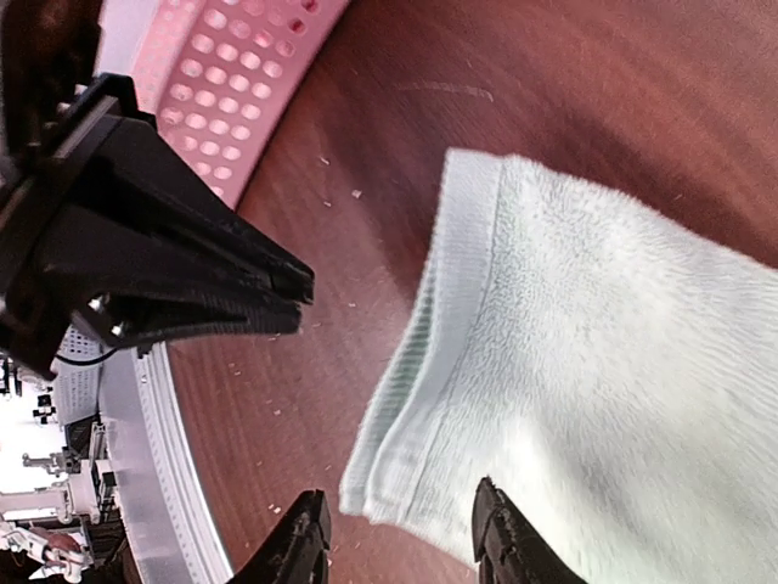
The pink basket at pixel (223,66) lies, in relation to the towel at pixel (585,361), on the left side of it in the image.
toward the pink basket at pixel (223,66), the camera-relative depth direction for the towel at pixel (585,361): farther
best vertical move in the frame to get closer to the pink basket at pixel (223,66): up
